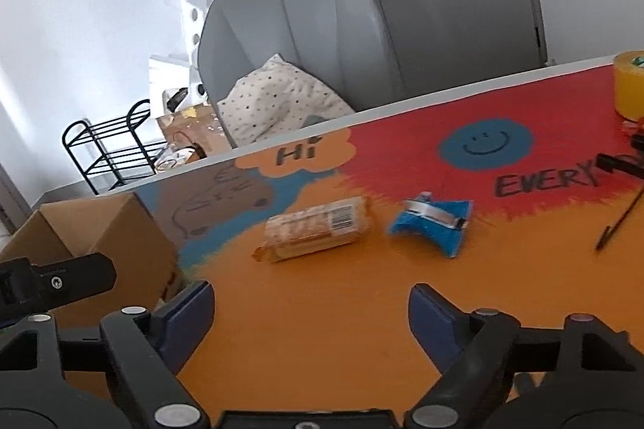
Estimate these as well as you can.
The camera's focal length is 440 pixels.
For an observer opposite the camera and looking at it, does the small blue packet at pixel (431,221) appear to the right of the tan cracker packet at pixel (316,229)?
no

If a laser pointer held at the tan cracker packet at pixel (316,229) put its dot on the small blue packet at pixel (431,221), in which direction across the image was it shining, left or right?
right

